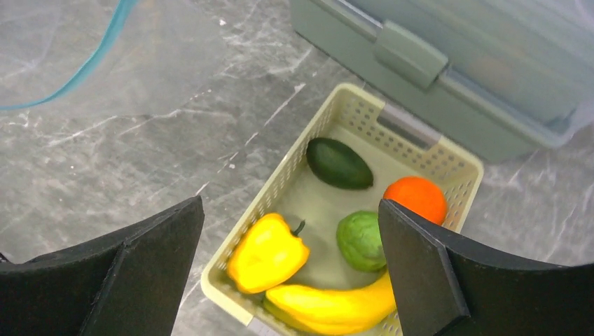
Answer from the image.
[request] depth from camera for the surface at [309, 185]
[reply] 0.424 m
[request] depth from camera for the surface at [550, 206]
[reply] 0.453 m
[request] depth from camera for the surface at [378, 301]
[reply] 0.315 m
[request] depth from camera for the surface at [85, 215]
[reply] 0.379 m
[request] depth from camera for the surface at [342, 61]
[reply] 0.493 m
[request] depth from camera for the surface at [576, 92]
[reply] 0.320 m
